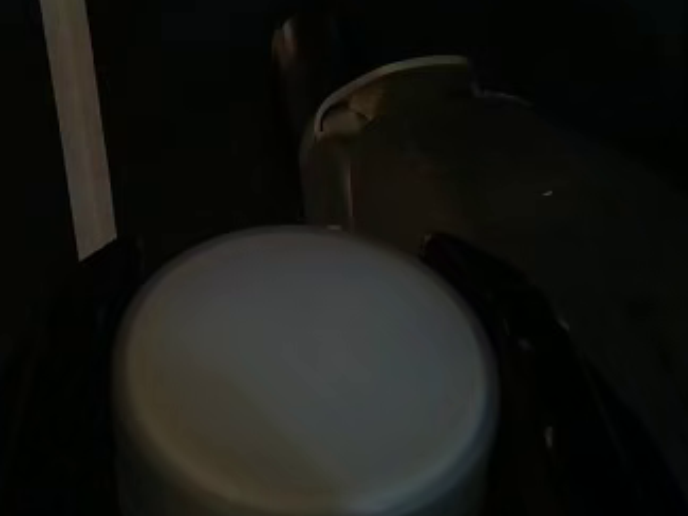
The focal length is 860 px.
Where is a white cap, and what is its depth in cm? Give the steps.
Location: (306, 404)
Endpoints: (117, 421), (493, 421)
Size in the image = 493 - 117 = 376 px
Actual size ≈ 3.2 cm
Distance from the camera = focal length * actual size / size in the image = 860 * 3.2 / 376 = 7.3 cm
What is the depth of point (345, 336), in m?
0.079
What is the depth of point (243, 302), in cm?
8.2
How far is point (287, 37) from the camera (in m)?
0.580
